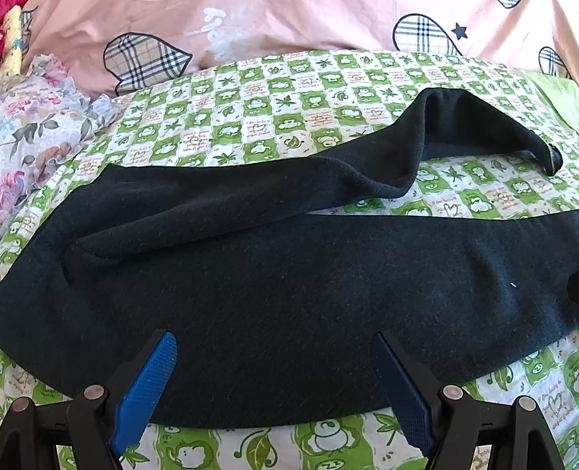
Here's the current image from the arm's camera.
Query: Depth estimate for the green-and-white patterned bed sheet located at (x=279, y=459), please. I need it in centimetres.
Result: 11.8 cm
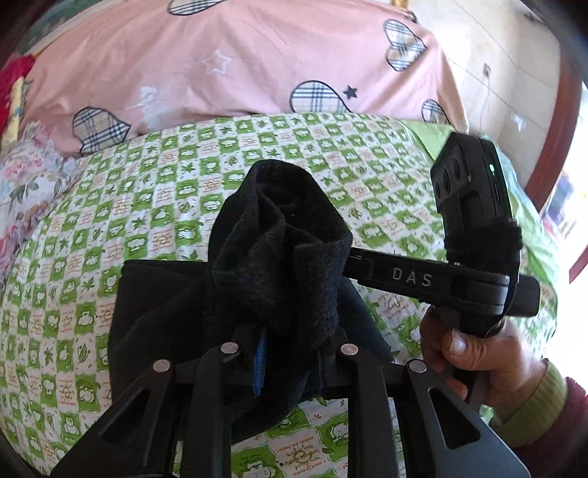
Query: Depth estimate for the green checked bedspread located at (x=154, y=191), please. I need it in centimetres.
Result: 31.7 cm
